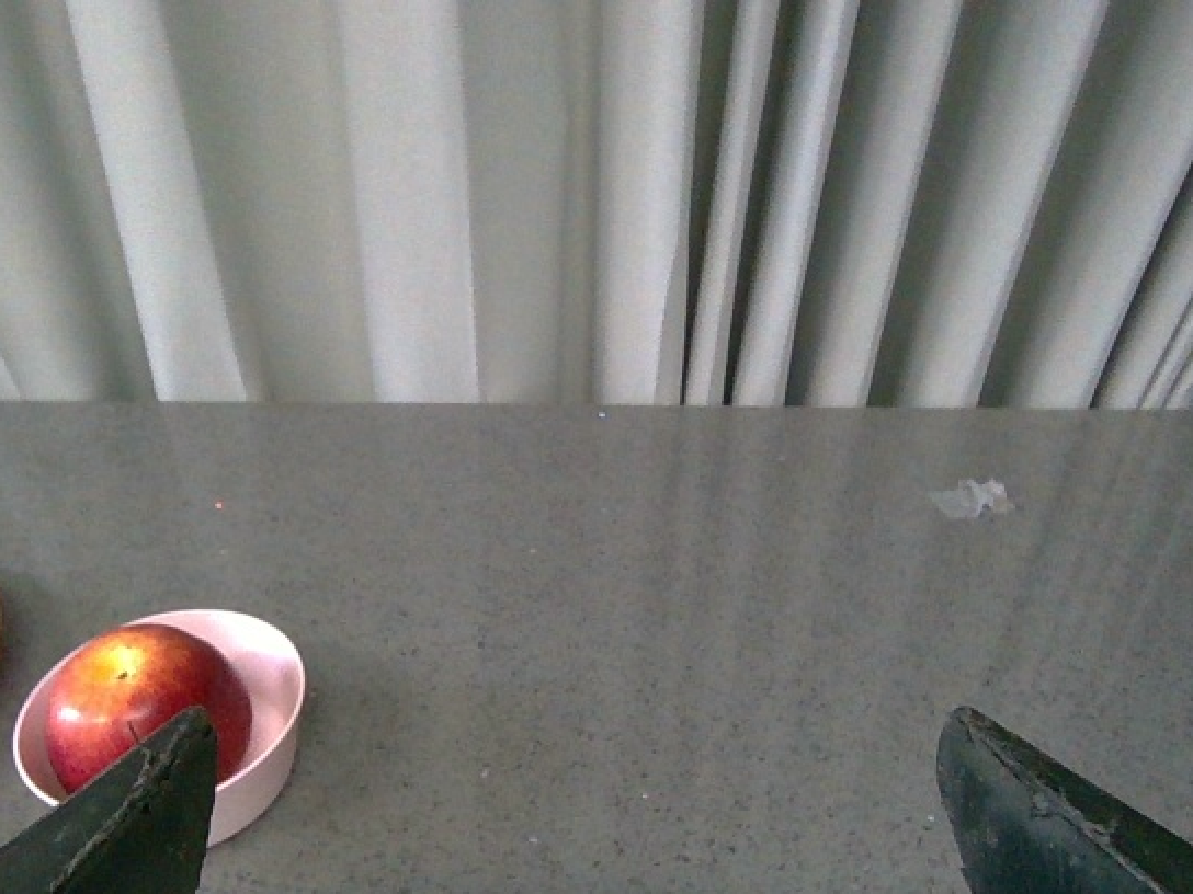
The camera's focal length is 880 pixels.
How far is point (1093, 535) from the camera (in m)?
0.556
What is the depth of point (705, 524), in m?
0.566
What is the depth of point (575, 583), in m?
0.512
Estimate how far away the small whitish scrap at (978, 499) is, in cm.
61.4
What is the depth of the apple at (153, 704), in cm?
33.0
